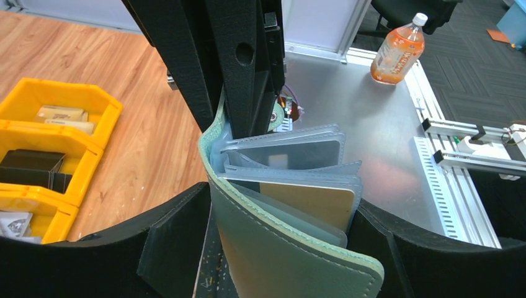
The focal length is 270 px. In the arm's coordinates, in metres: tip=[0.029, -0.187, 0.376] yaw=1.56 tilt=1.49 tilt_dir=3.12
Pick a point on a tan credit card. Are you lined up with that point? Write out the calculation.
Tan credit card: pixel (310, 200)
Spot straight below the gripper: (266, 185)
Error right in the picture: about 0.011 m
Error up in the picture: about -0.029 m
Picture right, in the arm's axes = (cos(yaw), sin(yaw)) = (cos(1.56), sin(1.56)) = (0.011, 1.000)
Picture up, in the arm's axes = (-sin(yaw), cos(yaw)) = (-1.000, 0.011)
Move = error right * picture right + error up * picture up = 0.011 * (0.011, 1.000) + (-0.029) * (-1.000, 0.011) = (0.029, 0.011) m
Goal = tip + move = (0.029, -0.187) + (0.029, 0.011) = (0.058, -0.176) m
Length of the move = sqrt(0.029^2 + 0.011^2) = 0.031 m
Lined up (within 0.02 m)? 0.031 >= 0.02, so no
